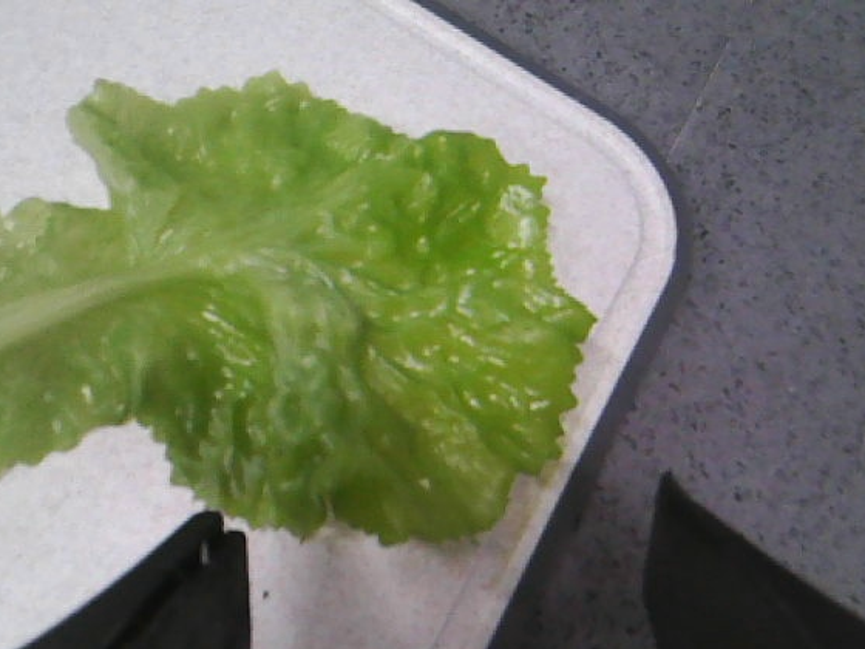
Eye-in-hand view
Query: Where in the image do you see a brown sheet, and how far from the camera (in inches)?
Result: This photo doesn't show any brown sheet.
